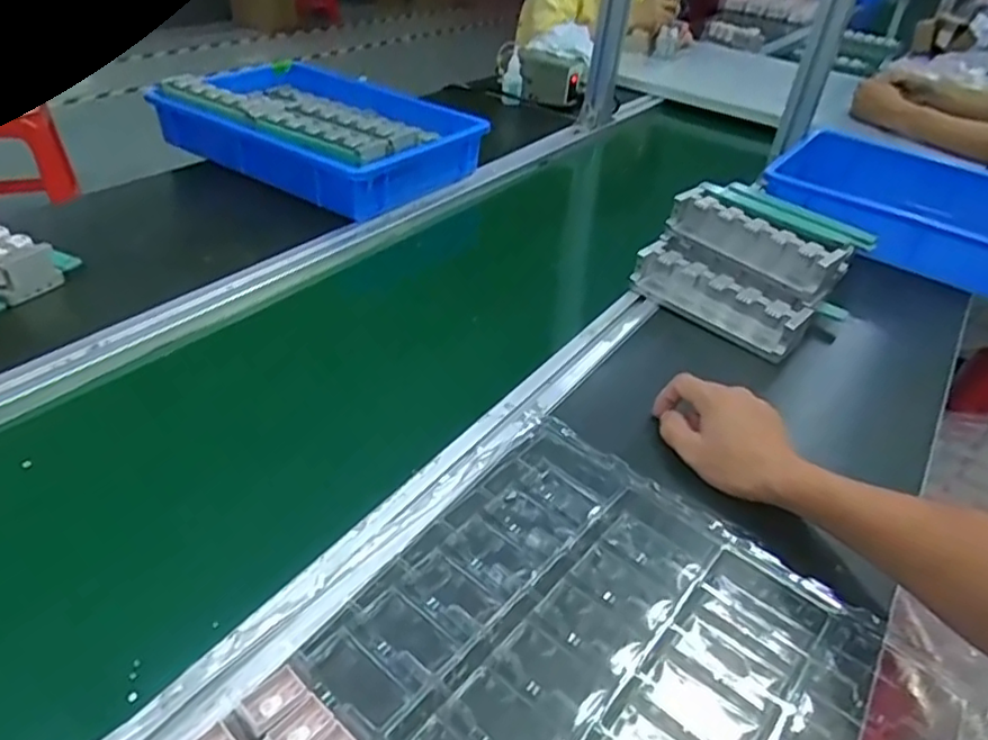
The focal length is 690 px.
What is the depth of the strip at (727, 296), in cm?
77.0
